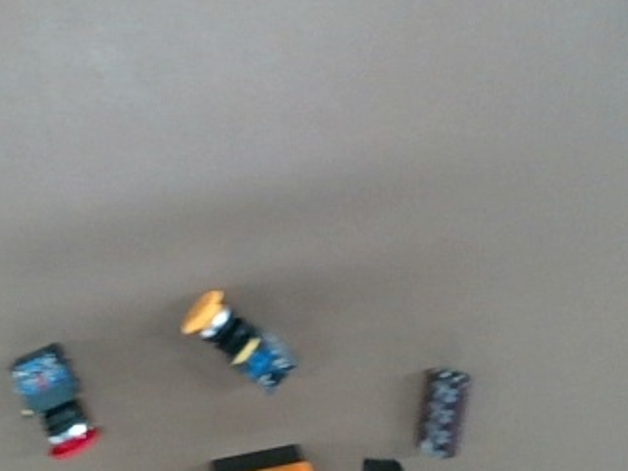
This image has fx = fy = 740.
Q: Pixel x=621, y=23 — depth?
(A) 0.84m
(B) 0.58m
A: B
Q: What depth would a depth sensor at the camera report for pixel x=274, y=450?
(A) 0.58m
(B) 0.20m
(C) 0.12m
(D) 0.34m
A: A
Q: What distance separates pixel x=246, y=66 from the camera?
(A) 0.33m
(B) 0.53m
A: B
